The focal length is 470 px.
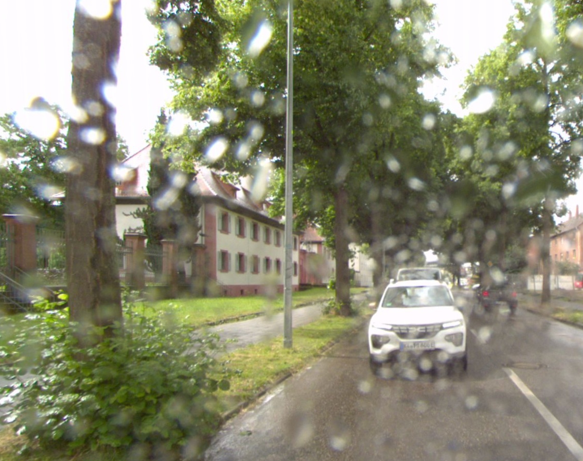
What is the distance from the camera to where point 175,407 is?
4.33m

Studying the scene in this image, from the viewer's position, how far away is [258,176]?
18534mm

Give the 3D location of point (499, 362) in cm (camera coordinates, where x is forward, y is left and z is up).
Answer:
(797, -390, -246)

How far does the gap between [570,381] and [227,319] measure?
11860mm

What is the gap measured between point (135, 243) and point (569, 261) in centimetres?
5597

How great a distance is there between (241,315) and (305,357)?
27.8 feet

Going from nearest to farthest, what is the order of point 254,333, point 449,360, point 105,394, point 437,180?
point 105,394, point 449,360, point 254,333, point 437,180

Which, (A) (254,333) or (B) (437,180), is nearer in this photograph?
(A) (254,333)

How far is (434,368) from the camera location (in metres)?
6.60

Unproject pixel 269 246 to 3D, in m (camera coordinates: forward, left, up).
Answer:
(47.67, 1.49, -1.68)

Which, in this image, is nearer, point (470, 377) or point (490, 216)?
point (470, 377)

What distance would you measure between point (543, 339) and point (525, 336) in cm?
77

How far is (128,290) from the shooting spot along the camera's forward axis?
26.7m

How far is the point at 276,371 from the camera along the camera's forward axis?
8.23 metres

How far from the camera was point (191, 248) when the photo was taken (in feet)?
112

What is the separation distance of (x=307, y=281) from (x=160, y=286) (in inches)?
1282

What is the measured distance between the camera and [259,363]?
8911 millimetres

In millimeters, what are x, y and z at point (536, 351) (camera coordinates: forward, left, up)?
(8934, -5252, -2565)

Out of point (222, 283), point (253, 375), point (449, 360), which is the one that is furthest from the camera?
point (222, 283)

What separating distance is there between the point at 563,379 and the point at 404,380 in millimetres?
2527

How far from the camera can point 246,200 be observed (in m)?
45.1

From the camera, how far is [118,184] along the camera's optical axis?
39873 millimetres
